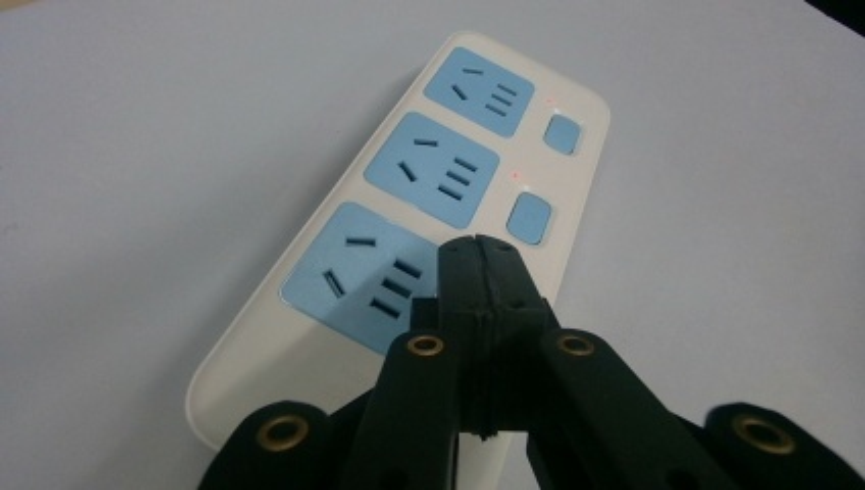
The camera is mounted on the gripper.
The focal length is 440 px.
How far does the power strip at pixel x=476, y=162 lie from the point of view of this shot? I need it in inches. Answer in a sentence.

The power strip at pixel x=476, y=162 appears at a camera distance of 5.6 in.

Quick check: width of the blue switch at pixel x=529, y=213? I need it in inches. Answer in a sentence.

Side to side, the width of the blue switch at pixel x=529, y=213 is about 0.5 in.

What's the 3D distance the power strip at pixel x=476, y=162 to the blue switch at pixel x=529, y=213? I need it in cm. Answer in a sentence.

The distance from the power strip at pixel x=476, y=162 to the blue switch at pixel x=529, y=213 is 2.3 cm.

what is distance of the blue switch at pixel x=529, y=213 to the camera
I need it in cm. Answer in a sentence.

The depth of the blue switch at pixel x=529, y=213 is 13.8 cm.

